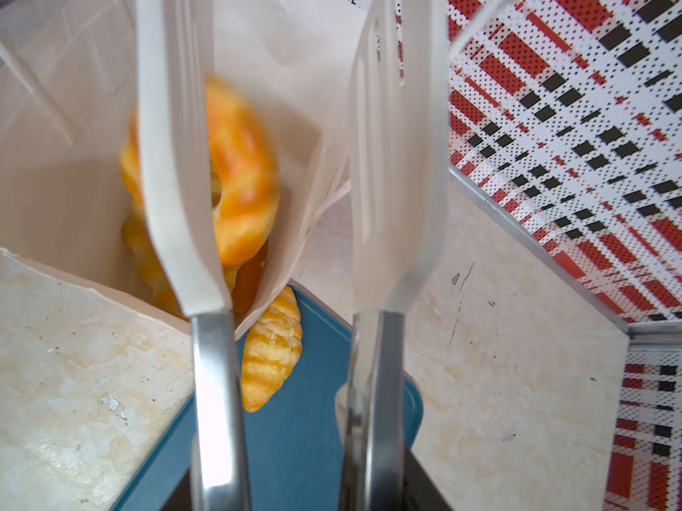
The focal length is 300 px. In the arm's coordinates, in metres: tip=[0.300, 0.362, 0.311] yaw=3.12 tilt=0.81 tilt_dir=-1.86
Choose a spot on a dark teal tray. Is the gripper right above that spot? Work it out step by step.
Dark teal tray: at (291, 432)
Spot straight below the gripper: (295, 433)
Gap right in the picture: about 0.076 m
Gap up in the picture: about -0.055 m
Picture right, in the arm's axes = (cos(yaw), sin(yaw)) = (cos(3.12), sin(3.12)) = (-1.000, 0.022)
Picture up, in the arm's axes = (-sin(yaw), cos(yaw)) = (-0.022, -1.000)
Move = gap right * picture right + gap up * picture up = 0.076 * (-1.000, 0.022) + (-0.055) * (-0.022, -1.000) = (-0.075, 0.057) m
New position = tip + move = (0.300, 0.362) + (-0.075, 0.057) = (0.225, 0.419) m
Length of the move = sqrt((-0.075)^2 + 0.057^2) = 0.094 m
Lined up (within 0.02 m)? 0.094 >= 0.02, so no
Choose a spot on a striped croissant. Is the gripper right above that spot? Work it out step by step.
Striped croissant: at (273, 341)
Spot straight below the gripper: (295, 433)
Gap right in the picture: about 0.042 m, ignoring height (the point only appears left of the landing spot because of the viewpoint)
Gap up in the picture: about 0.042 m
Picture right, in the arm's axes = (cos(yaw), sin(yaw)) = (cos(3.12), sin(3.12)) = (-1.000, 0.022)
Picture up, in the arm's axes = (-sin(yaw), cos(yaw)) = (-0.022, -1.000)
Move = gap right * picture right + gap up * picture up = 0.042 * (-1.000, 0.022) + 0.042 * (-0.022, -1.000) = (-0.043, -0.041) m
New position = tip + move = (0.300, 0.362) + (-0.043, -0.041) = (0.257, 0.321) m
Length of the move = sqrt((-0.043)^2 + (-0.041)^2) = 0.059 m
Lined up (within 0.02 m)? 0.059 >= 0.02, so no
